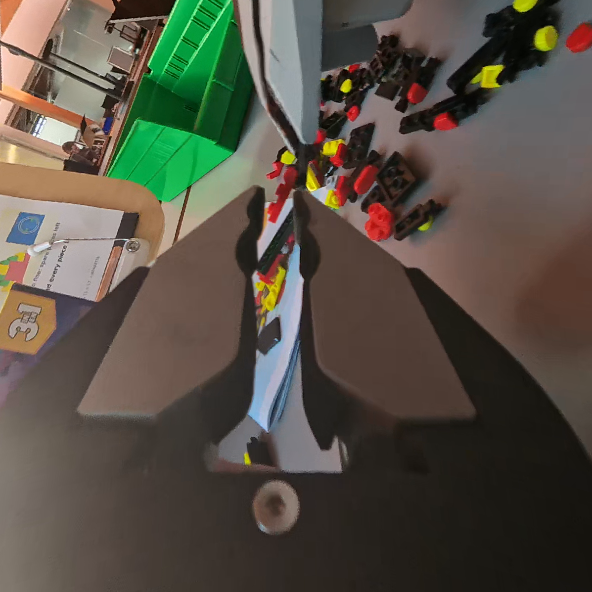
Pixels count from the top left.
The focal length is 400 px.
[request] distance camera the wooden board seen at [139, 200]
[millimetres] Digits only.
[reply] 368
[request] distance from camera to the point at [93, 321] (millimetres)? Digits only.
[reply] 81
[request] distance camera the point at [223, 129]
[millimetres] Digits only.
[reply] 386
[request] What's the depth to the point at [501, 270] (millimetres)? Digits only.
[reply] 133
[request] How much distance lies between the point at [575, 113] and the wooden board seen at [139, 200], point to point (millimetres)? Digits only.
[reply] 346
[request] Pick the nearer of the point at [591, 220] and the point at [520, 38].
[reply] point at [591, 220]
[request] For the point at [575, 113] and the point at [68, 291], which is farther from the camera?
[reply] point at [68, 291]
